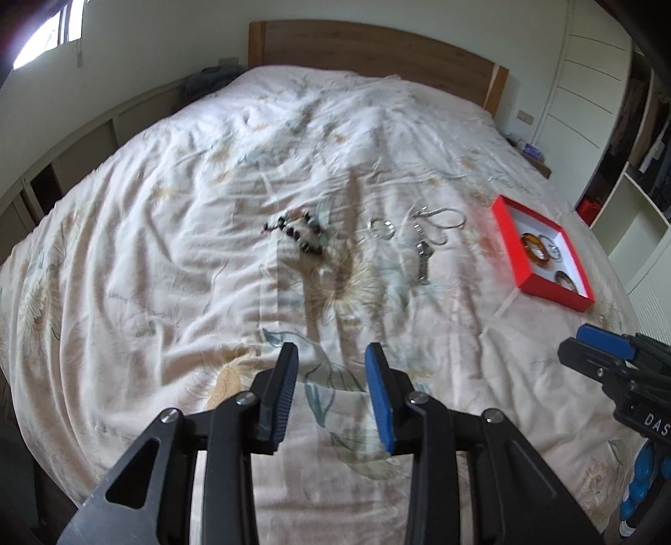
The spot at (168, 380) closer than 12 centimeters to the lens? no
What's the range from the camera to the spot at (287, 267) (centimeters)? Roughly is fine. It's 27 centimeters away.
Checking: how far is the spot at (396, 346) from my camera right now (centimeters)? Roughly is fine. Depth: 25 centimeters.
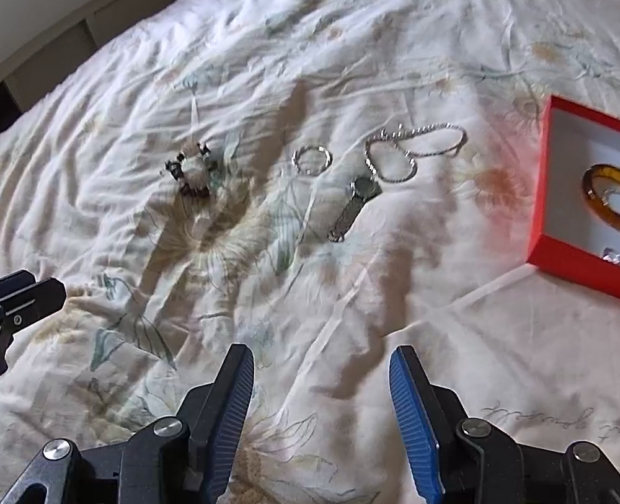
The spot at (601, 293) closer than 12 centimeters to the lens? no
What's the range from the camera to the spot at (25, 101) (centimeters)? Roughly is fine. It's 111 centimeters away.
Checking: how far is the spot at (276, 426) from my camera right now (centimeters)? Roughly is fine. Depth: 22 centimeters.
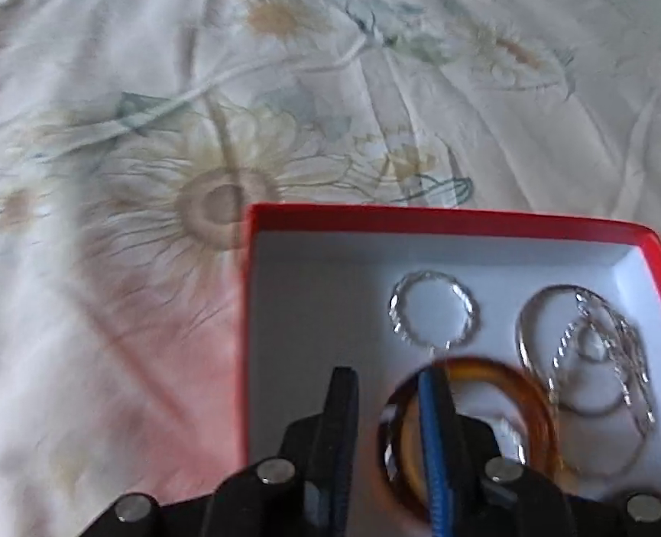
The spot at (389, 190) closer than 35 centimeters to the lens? yes
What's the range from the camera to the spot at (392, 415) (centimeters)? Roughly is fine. It's 17 centimeters away.
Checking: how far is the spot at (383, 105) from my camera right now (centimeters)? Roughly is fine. Depth: 28 centimeters.
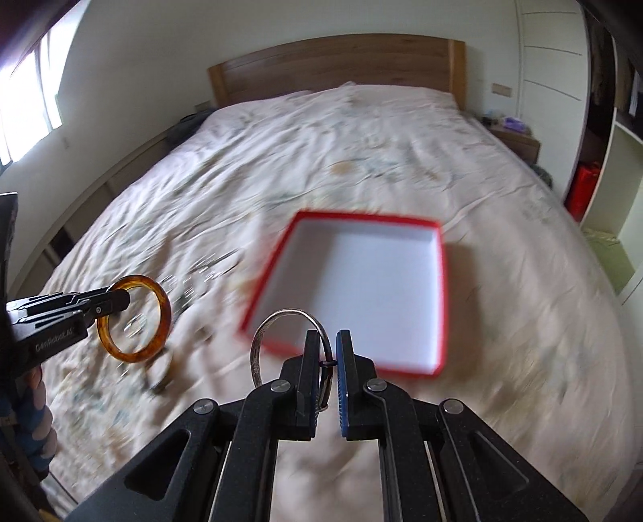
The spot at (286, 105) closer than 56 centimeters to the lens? no
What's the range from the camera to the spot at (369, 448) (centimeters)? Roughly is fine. It's 18 centimeters away.
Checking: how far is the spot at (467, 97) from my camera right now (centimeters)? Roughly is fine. Depth: 124 centimeters.
